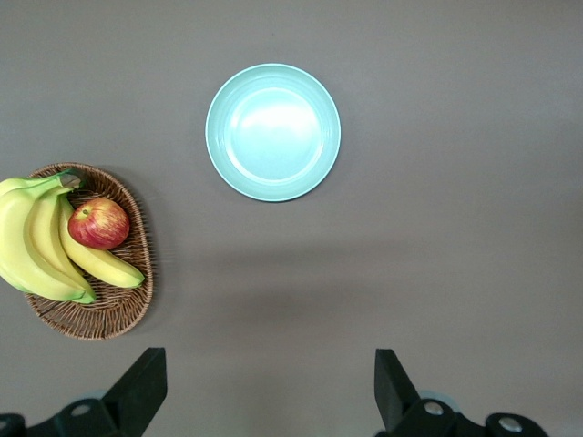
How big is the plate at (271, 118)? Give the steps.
True span ≈ 19.9 cm
Opposite edges: (273, 64), (273, 201)
Span in the image = 201 − 64 = 137 px
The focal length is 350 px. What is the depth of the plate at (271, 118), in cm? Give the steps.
Depth = focal length × true span ÷ span in the image = 350 × 19.9 ÷ 137 = 50.8 cm
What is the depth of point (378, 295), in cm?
57.9
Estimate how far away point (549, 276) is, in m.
0.57
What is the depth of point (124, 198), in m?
0.53
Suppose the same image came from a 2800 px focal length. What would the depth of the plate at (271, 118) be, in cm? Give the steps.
Depth = focal length × true span ÷ span in the image = 2800 × 19.9 ÷ 137 = 406.7 cm
